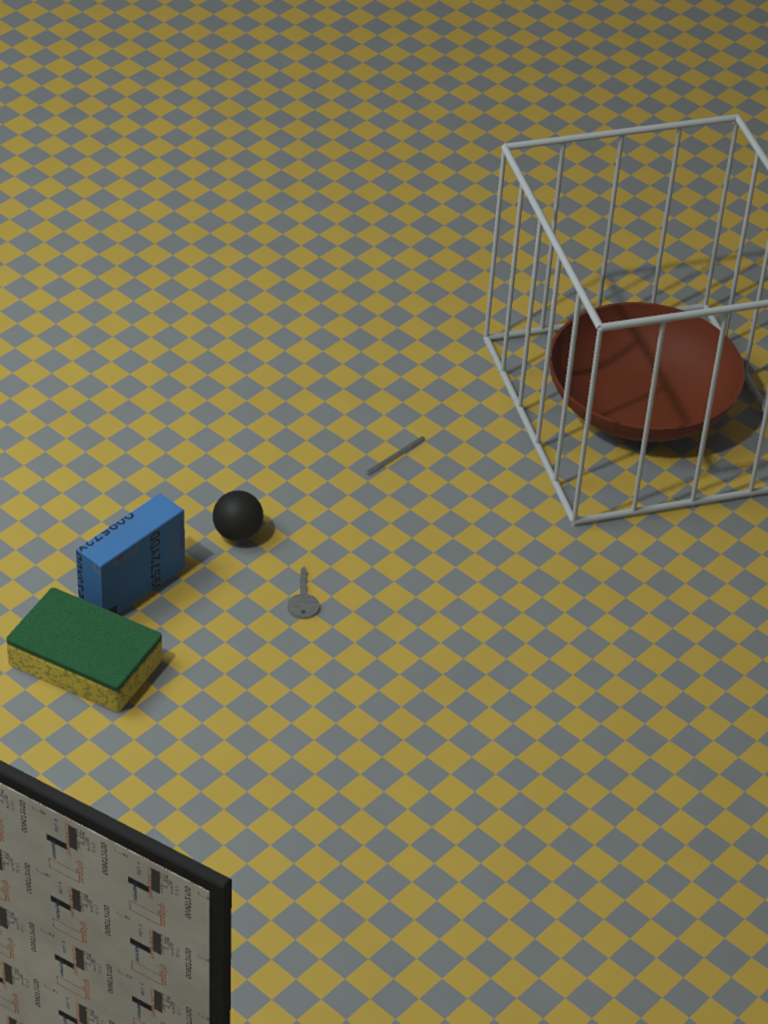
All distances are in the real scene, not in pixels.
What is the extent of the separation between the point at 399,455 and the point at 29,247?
44.4 centimetres

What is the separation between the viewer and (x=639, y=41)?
2.71 meters

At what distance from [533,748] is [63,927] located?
609mm

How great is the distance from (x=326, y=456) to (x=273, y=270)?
0.863ft

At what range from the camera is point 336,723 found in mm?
1989

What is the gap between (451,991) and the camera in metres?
1.81

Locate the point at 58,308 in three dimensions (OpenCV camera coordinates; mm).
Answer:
(-299, -187, 2342)

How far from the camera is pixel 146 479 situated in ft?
7.15

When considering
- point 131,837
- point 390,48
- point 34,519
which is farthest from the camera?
point 390,48

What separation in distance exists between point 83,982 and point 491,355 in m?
0.97

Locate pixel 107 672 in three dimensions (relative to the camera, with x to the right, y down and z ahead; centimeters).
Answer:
(-21.4, 12.4, 197.4)

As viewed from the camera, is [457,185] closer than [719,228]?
No

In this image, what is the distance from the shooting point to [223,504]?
82.94 inches

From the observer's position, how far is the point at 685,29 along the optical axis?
8.966 feet

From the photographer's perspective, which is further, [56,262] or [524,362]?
[56,262]

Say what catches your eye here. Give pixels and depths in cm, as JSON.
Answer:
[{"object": "key", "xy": [303, 601], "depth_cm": 207.9}]

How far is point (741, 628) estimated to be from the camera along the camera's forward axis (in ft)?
6.84

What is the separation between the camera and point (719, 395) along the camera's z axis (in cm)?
226.8
